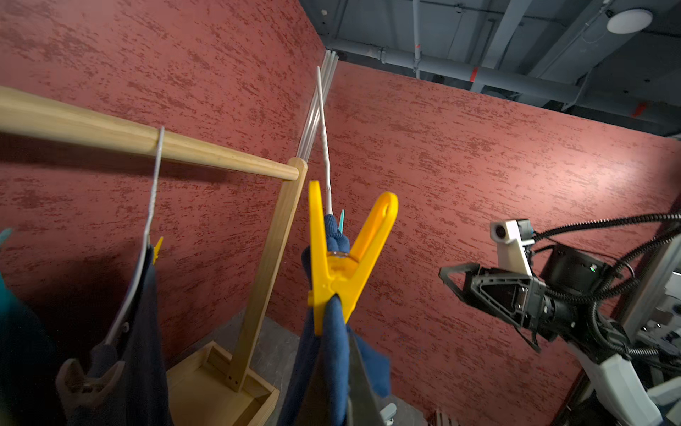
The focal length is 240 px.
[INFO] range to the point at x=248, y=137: 0.613 metres.
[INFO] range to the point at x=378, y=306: 0.840 metres.
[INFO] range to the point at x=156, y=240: 0.481 metres.
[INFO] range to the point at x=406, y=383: 0.823 metres.
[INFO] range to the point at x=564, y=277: 0.352 metres.
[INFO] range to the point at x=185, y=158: 0.276 metres.
